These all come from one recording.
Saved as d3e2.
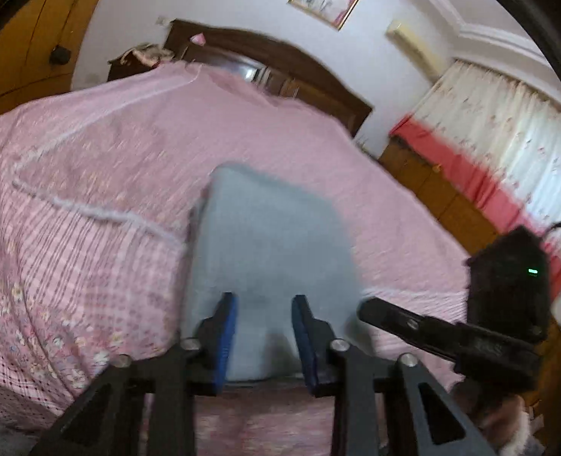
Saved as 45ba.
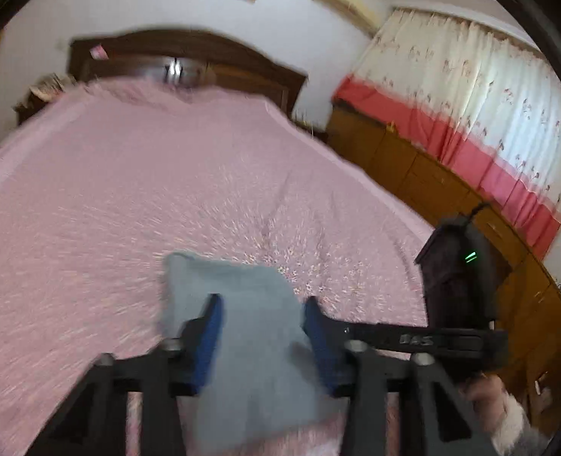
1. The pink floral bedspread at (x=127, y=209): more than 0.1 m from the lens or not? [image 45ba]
yep
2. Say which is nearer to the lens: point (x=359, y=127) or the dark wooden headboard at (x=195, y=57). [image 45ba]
The dark wooden headboard at (x=195, y=57) sits closer.
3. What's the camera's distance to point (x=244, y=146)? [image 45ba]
That's 0.75 m.
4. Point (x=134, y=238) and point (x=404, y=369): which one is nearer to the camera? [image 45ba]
Should be point (x=404, y=369).
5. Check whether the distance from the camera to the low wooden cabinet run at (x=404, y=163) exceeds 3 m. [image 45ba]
nope
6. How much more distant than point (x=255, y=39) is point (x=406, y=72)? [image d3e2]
The gap is 0.53 m.
